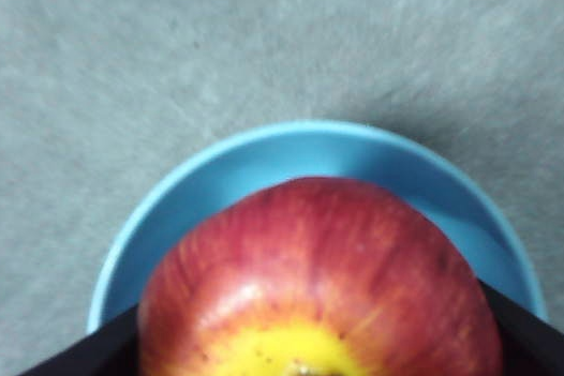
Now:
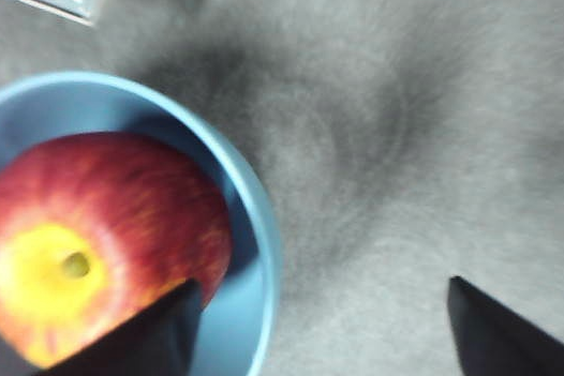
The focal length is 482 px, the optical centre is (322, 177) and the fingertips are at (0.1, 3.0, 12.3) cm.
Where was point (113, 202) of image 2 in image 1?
[431, 308]
